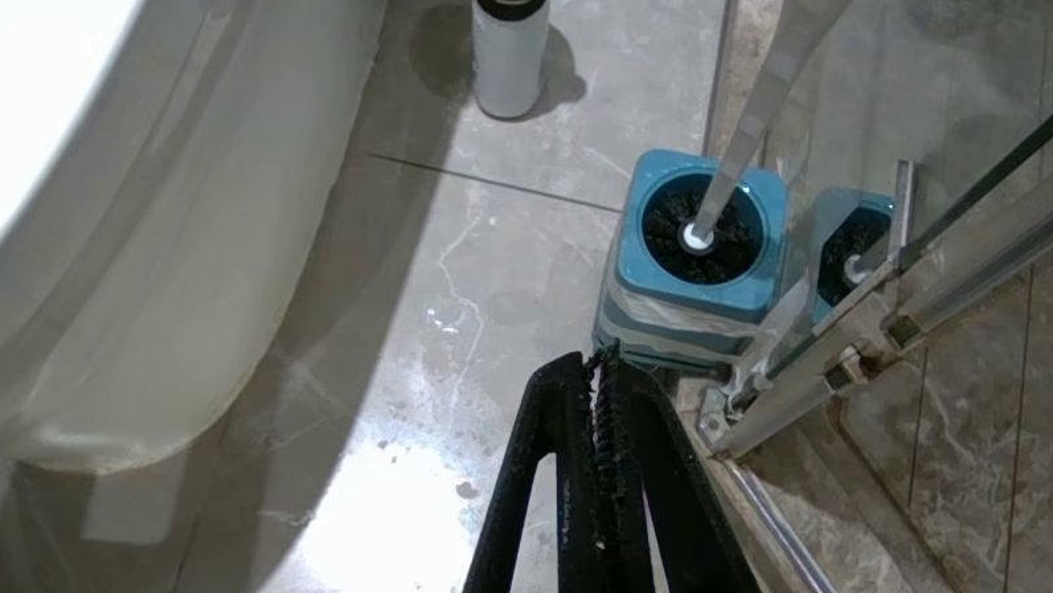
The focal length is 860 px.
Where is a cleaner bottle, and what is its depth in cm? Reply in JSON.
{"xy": [499, 64], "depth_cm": 65.0}
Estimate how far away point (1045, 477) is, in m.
0.616
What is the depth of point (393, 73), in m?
0.723
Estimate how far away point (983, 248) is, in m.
0.301
